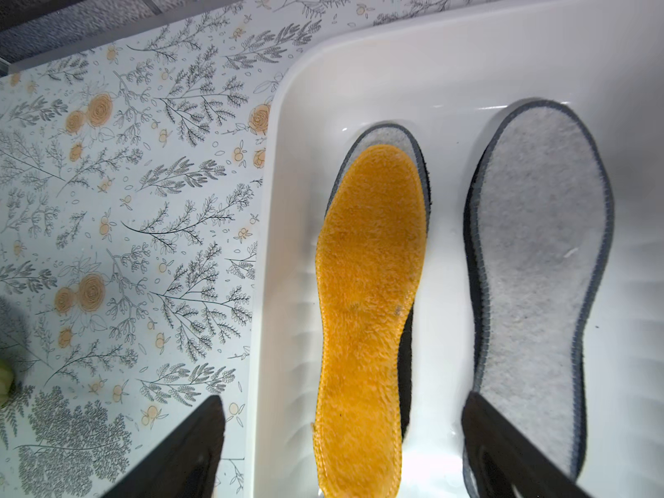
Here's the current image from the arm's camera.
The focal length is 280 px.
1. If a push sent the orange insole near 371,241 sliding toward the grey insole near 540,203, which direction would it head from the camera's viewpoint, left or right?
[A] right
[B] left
A
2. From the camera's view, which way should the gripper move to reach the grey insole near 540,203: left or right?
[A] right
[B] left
A
